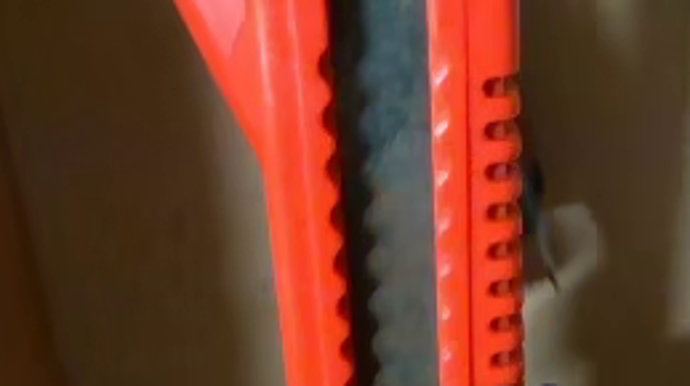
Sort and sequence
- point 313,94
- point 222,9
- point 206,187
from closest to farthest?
point 313,94
point 222,9
point 206,187

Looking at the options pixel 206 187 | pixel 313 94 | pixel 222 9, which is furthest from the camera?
pixel 206 187

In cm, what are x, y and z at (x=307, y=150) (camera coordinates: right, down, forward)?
(-0.3, -0.4, 7.3)

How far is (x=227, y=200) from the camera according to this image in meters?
0.14

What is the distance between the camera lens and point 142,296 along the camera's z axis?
14.7 centimetres

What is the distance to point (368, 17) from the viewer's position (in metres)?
0.07

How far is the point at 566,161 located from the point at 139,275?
0.07 meters

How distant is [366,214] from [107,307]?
8.6 centimetres

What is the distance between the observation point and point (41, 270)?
15.1cm

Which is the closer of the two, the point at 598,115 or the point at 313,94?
the point at 313,94

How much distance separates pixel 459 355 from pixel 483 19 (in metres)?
0.03

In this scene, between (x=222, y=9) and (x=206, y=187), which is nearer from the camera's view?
(x=222, y=9)

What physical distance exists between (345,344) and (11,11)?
8.8cm

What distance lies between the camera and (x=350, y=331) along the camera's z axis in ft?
0.26

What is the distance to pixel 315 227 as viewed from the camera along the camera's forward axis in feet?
0.24

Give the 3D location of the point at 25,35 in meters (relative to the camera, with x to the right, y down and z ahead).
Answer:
(-0.049, -0.025, 0.138)

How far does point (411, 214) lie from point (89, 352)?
96mm

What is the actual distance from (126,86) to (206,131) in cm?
1.4

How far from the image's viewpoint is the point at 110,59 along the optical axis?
135 mm

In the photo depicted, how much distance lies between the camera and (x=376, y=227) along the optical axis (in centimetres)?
7.7

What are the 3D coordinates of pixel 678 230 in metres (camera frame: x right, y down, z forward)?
(0.047, 0.005, 0.120)

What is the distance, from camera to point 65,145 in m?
0.14
